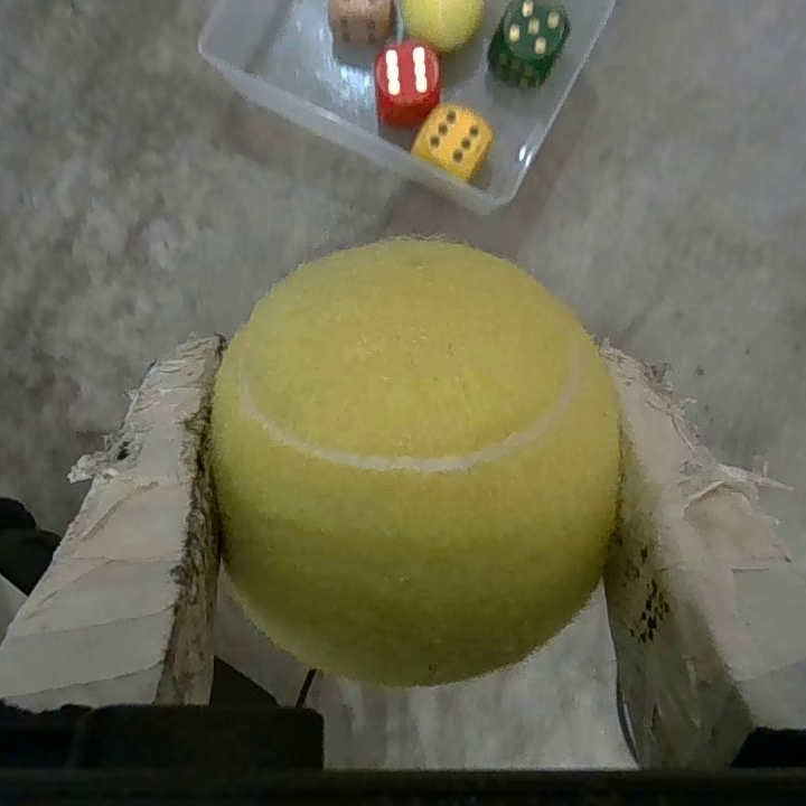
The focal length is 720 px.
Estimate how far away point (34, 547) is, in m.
0.39
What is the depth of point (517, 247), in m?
0.59
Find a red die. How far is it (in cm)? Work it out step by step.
Position in the image: (406, 65)
Edge pixels: (375, 82), (439, 82)
Size in the image = 439 - 375 = 64 px
Real size ≈ 4.8 cm
Depth = focal length · real size / size in the image = 720 · 4.8 / 64 = 54.0 cm
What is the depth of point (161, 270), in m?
0.61
